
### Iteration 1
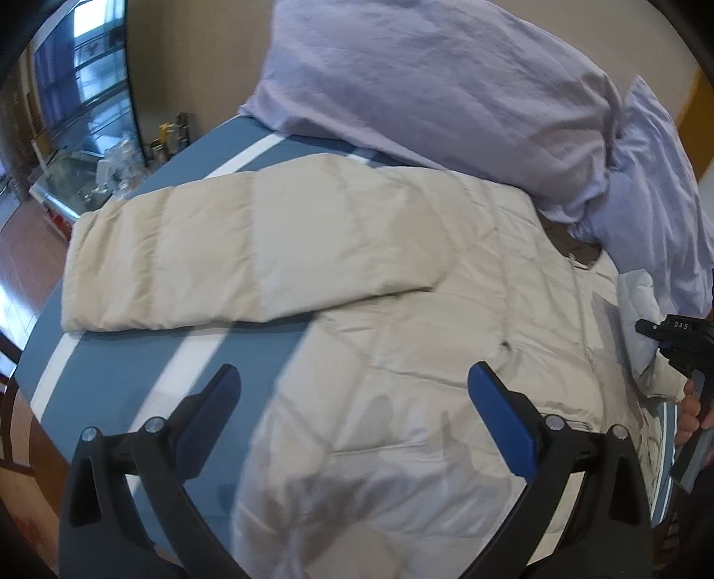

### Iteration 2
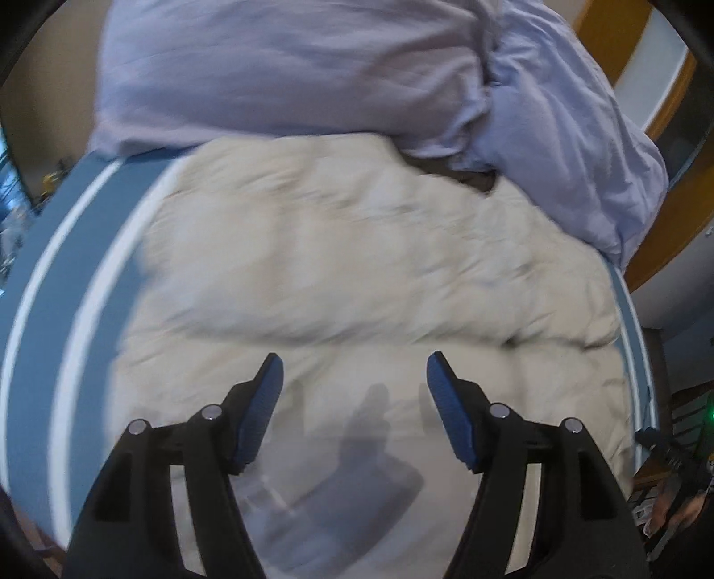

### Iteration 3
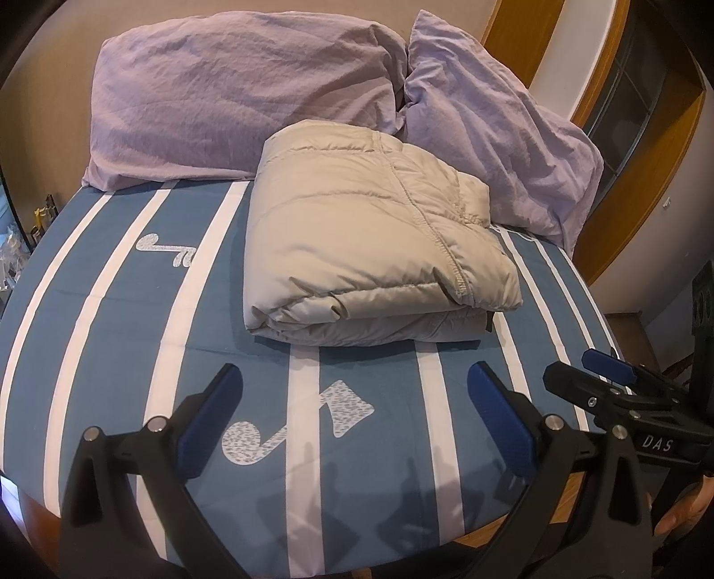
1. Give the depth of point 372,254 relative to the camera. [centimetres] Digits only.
20.1
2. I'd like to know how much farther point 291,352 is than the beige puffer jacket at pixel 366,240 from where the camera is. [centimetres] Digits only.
4.7
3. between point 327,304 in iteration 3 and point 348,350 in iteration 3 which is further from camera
point 348,350 in iteration 3
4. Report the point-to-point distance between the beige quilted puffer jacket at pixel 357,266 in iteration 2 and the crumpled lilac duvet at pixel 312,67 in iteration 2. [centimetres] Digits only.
25.2
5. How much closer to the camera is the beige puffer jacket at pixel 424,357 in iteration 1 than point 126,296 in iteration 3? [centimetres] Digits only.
5.2
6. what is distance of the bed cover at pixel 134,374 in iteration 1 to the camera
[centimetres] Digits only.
16.1
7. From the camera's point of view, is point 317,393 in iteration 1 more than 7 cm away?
Yes
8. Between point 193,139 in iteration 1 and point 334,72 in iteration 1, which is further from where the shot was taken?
point 193,139 in iteration 1
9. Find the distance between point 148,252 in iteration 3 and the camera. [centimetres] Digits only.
27.7
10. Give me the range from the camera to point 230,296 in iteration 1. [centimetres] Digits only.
19.2
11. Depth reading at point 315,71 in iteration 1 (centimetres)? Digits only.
29.6
